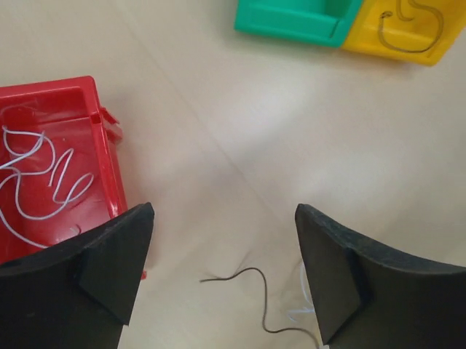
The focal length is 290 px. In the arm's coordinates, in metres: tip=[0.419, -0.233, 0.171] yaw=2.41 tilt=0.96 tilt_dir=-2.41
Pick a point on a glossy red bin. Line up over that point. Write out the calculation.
Glossy red bin: pixel (109, 167)
Where the gripper would land: (207, 202)
Error right in the picture ≈ -0.081 m
Error up in the picture ≈ 0.030 m
Picture right, in the arm's axes = (cos(yaw), sin(yaw)) = (cos(2.41), sin(2.41)) = (-0.744, 0.668)
Picture up, in the arm's axes = (-sin(yaw), cos(yaw)) = (-0.668, -0.744)
Move = error right × picture right + error up × picture up = -0.081 × (-0.744, 0.668) + 0.030 × (-0.668, -0.744) = (0.040, -0.076) m
New position = tip + move = (0.419, -0.233) + (0.040, -0.076) = (0.459, -0.309) m
Length of the move = √(0.040² + (-0.076)²) = 0.086 m
Lined up already (within 0.02 m)? 0.086 ≥ 0.02, so no
